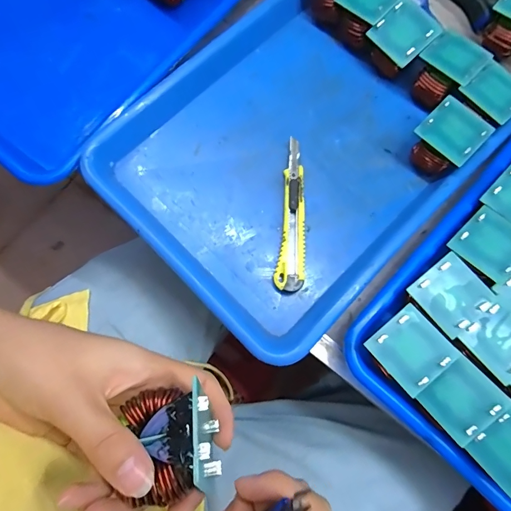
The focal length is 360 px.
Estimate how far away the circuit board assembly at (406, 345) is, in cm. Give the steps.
Edge pixels: (386, 323), (437, 377)
Actual span parallel to the image plane ≈ 5.1 cm
Span in the image = √((437 − 386)² + (377 − 323)²) = 74 px
Depth = focal length × actual span / span in the image = 360 × 5.1 / 74 = 24.8 cm
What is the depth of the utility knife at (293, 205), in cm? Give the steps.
Edge pixels: (290, 137), (289, 292)
Actual span parallel to the image plane ≈ 13.7 cm
Span in the image = √((290 − 289)² + (292 − 137)²) = 155 px
Depth = focal length × actual span / span in the image = 360 × 13.7 / 155 = 31.8 cm
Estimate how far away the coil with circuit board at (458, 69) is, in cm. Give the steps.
Edge pixels: (416, 101), (475, 42)
Actual span parallel to the image plane ≈ 7.4 cm
Span in the image = √((475 − 416)² + (101 − 42)²) = 83 px
Depth = focal length × actual span / span in the image = 360 × 7.4 / 83 = 32.1 cm
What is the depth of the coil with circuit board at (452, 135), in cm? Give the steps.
Edge pixels: (475, 112), (417, 169)
Actual span parallel to the image plane ≈ 7.1 cm
Span in the image = √((475 − 417)² + (169 − 112)²) = 81 px
Depth = focal length × actual span / span in the image = 360 × 7.1 / 81 = 31.6 cm
